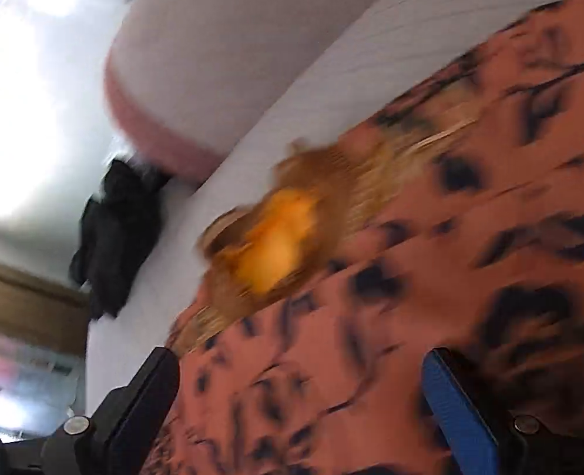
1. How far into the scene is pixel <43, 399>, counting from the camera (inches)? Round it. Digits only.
33
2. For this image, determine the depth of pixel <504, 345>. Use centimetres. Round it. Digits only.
10
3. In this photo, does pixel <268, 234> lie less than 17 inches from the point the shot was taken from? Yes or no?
Yes
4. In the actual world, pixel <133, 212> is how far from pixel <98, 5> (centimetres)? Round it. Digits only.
44
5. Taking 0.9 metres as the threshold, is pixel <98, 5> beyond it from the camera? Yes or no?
No
